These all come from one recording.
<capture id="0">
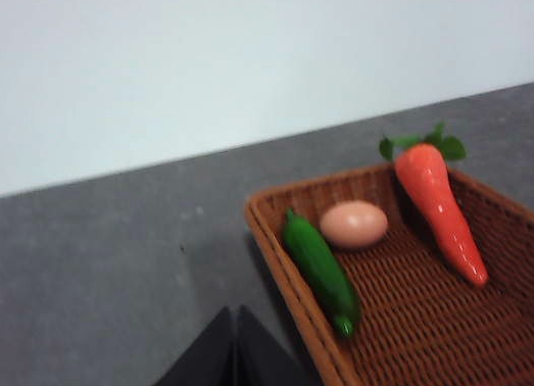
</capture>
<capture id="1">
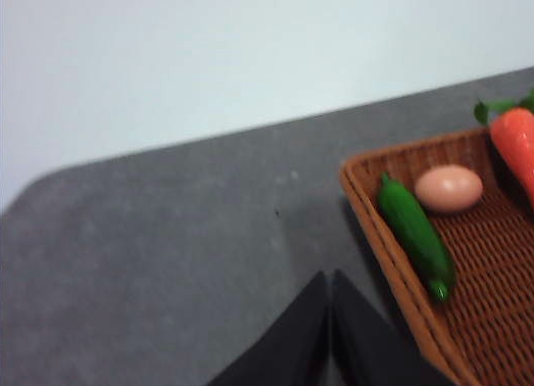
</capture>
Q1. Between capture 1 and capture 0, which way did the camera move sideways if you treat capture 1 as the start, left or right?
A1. right

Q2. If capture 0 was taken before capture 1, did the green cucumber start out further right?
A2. no

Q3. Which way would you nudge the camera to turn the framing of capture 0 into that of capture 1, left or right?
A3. left

